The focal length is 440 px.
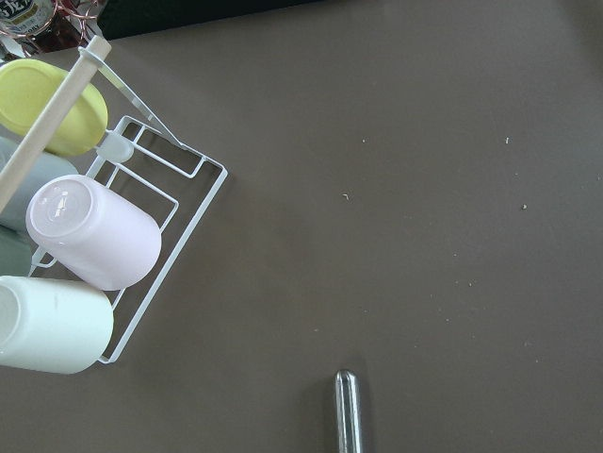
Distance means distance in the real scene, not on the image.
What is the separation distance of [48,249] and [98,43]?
149mm

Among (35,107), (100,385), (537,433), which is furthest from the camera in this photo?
(100,385)

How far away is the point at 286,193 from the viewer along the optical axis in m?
0.460

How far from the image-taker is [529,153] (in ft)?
1.470

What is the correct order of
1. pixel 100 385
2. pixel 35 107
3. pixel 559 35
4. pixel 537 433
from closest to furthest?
pixel 35 107
pixel 537 433
pixel 100 385
pixel 559 35

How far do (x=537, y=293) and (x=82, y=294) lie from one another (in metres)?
0.404

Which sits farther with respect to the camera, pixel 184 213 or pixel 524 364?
pixel 184 213

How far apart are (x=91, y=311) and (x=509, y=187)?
1.313ft

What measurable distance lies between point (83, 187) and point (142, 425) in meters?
0.249

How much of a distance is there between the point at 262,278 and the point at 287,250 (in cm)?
3.8

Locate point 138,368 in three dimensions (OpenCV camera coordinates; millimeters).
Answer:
(-162, 139, 436)

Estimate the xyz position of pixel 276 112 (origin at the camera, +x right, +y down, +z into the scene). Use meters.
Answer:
(-0.028, -0.127, 0.479)

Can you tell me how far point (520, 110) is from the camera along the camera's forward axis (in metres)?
0.458

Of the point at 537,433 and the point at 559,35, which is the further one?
the point at 559,35

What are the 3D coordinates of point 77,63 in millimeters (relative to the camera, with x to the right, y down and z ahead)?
(-158, -117, 308)

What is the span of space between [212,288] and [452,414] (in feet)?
0.850

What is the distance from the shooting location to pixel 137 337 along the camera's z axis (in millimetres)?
442

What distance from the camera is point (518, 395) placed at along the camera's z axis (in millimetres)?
404

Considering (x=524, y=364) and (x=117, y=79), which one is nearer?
(x=117, y=79)

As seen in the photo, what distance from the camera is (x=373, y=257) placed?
0.440 meters

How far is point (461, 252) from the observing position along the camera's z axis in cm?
43.4

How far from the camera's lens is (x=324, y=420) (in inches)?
16.24

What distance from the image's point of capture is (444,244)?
1.432 feet
